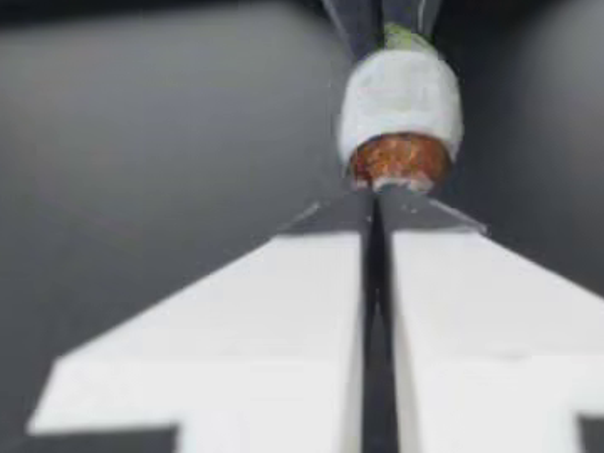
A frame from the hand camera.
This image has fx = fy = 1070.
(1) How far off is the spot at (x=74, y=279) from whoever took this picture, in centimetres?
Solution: 47.4 cm
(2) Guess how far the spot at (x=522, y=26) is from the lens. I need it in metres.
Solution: 0.537 m
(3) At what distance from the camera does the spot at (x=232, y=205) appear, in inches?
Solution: 19.1 in
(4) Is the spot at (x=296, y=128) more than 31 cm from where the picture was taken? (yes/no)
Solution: Yes
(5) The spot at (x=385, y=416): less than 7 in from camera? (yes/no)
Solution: No
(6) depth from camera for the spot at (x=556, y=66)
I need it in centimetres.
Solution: 50.9 cm
